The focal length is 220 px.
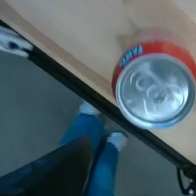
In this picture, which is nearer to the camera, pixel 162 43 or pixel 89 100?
pixel 162 43

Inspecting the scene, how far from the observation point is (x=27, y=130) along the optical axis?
4.451 feet

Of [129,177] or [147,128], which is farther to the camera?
[129,177]

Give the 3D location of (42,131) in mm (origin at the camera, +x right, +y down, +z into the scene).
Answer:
(-310, 196, 1331)

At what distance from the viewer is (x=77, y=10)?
26.0 cm

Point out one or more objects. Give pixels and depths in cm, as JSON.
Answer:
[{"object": "lone orange can", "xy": [156, 86], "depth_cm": 14.4}]

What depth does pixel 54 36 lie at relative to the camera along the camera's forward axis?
28.1 centimetres

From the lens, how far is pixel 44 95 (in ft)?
3.930

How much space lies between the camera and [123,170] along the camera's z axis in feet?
4.096

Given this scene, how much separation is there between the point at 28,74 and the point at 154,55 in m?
1.079

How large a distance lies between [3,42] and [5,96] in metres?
1.067

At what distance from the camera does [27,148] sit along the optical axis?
1.424 m

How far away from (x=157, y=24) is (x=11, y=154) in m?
1.456

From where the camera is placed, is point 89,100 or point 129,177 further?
point 129,177

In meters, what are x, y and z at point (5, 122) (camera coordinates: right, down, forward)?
(-0.517, 0.143, 1.372)

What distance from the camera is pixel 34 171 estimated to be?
7.2cm

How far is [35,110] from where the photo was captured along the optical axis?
126.9cm

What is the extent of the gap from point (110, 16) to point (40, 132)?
46.21 inches
